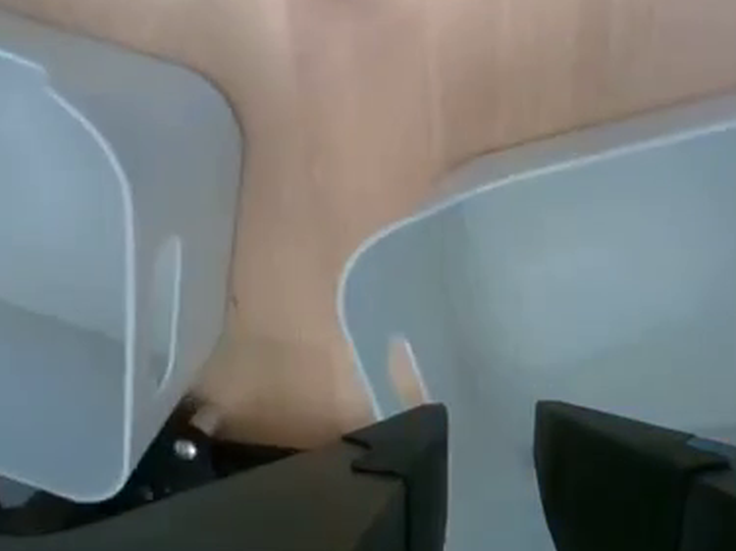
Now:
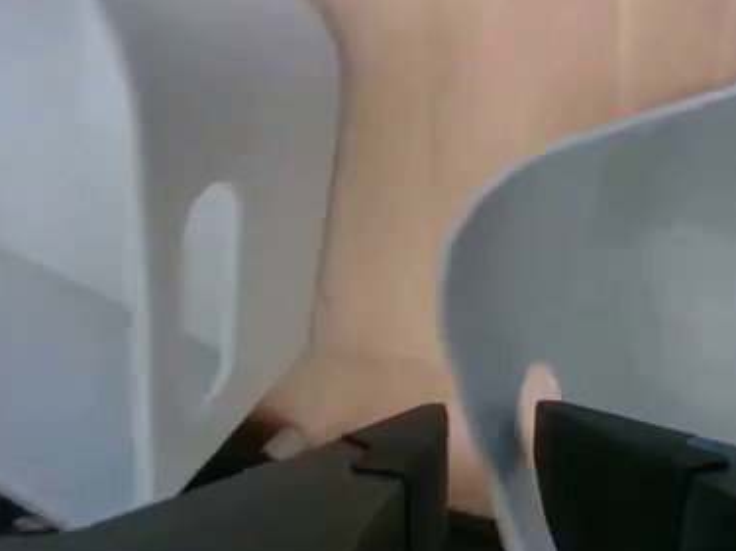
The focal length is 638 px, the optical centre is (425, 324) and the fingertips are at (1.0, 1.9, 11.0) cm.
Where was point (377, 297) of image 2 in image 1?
[273, 298]
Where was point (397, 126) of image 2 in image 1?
[284, 179]
